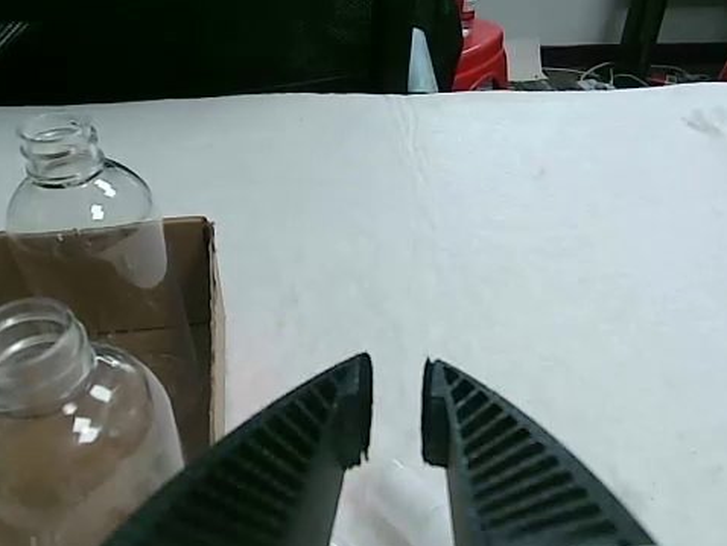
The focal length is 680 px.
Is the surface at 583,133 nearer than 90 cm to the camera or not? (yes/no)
Yes
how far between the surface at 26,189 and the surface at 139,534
15.3 cm
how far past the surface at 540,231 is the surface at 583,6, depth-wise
175.7 cm
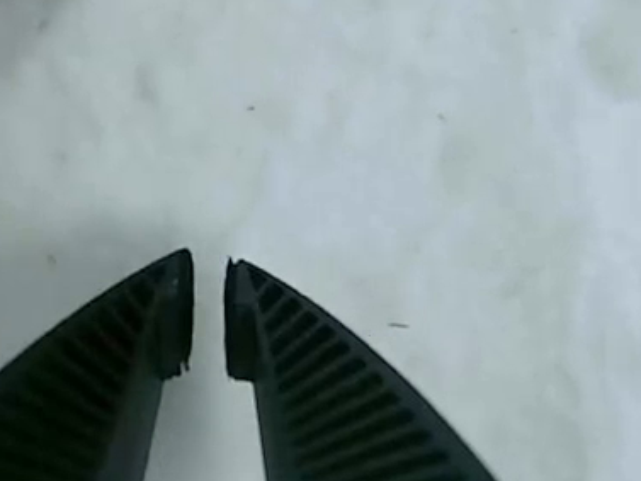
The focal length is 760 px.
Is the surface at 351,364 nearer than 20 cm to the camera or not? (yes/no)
Yes
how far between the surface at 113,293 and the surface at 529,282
8.9 cm
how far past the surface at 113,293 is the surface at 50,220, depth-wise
3.4 cm
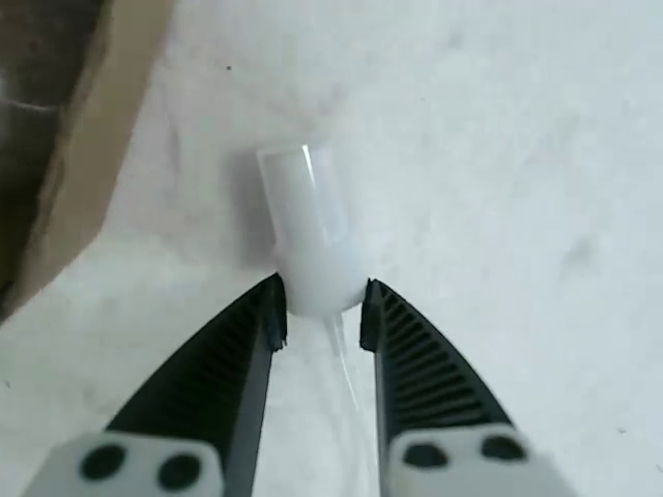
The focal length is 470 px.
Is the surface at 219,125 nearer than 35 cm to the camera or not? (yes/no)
Yes
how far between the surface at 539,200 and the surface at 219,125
10.6 cm
